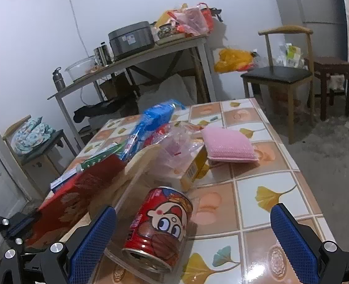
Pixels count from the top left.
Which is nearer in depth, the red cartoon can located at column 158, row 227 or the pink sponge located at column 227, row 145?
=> red cartoon can
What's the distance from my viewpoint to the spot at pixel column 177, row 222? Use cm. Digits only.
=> 18.7
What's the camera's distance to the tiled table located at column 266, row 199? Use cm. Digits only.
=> 22.9
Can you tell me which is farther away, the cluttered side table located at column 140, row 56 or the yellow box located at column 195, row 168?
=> cluttered side table
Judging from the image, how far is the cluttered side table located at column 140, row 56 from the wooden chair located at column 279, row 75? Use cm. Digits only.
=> 81.0
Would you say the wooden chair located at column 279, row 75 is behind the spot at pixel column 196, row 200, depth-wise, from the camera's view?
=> yes
